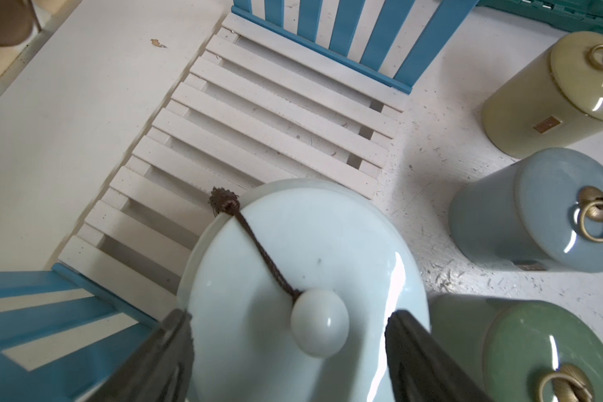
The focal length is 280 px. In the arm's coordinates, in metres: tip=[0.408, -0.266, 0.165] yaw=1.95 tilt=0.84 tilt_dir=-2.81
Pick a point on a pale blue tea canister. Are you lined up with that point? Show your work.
Pale blue tea canister: at (303, 255)
Going straight down, the gripper lands at: (291, 323)
Error right in the picture ~ 0.005 m
Error up in the picture ~ 0.022 m
Picture right, in the arm's axes = (cos(yaw), sin(yaw)) = (cos(1.95), sin(1.95)) = (-0.370, 0.929)
Picture up, in the arm's axes = (-sin(yaw), cos(yaw)) = (-0.929, -0.370)
Move = error right * picture right + error up * picture up = 0.005 * (-0.370, 0.929) + 0.022 * (-0.929, -0.370) = (-0.022, -0.003) m
Target = tip + move = (0.408, -0.266) + (-0.022, -0.003) = (0.386, -0.269) m
Distance to move = sqrt((-0.022)**2 + (-0.003)**2) = 0.022 m
Lined up (within 0.02 m)? 0.022 >= 0.02, so no
